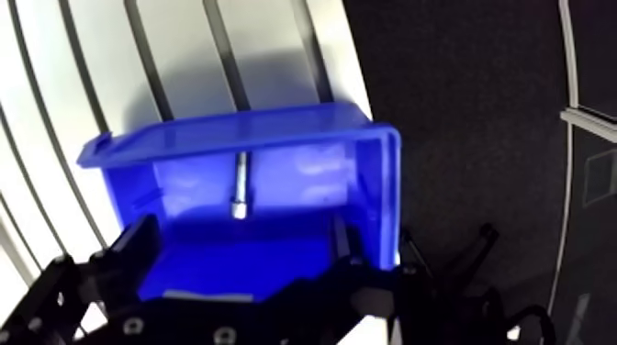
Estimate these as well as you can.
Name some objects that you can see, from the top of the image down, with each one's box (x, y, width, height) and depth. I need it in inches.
- blue plastic bin: [78, 104, 322, 197], 8.9 in
- silver metal bolt: [231, 152, 18, 67], 8.8 in
- silver metal bolt: [123, 317, 21, 18], 3.2 in
- silver metal bolt: [28, 317, 14, 15], 3.2 in

